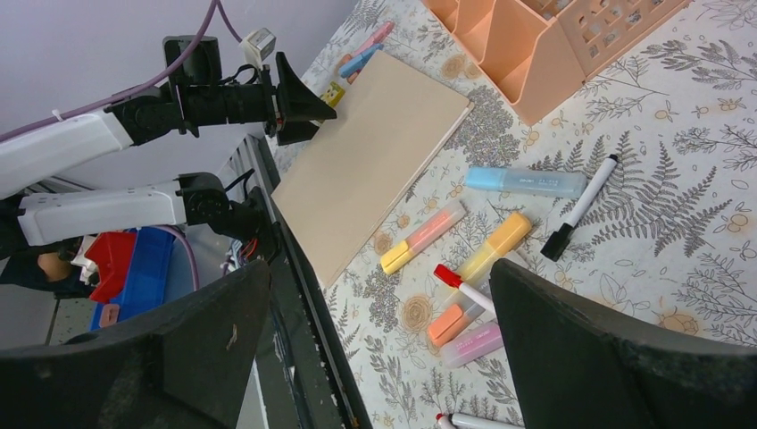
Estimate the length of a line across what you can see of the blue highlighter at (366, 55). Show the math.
True size ≈ 8.8 cm
Opposite edges: (340, 74), (383, 45)
Size in the image = √((383 − 340)² + (74 − 45)²) = 52 px
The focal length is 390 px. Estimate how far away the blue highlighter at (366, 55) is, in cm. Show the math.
Depth = focal length × true size / size in the image = 390 × 8.8 / 52 = 66.0 cm
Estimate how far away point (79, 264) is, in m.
1.370
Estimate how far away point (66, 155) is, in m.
0.480
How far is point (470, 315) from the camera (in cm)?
36.5
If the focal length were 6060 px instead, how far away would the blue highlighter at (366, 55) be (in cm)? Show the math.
Depth = focal length × true size / size in the image = 6060 × 8.8 / 52 = 1025.5 cm
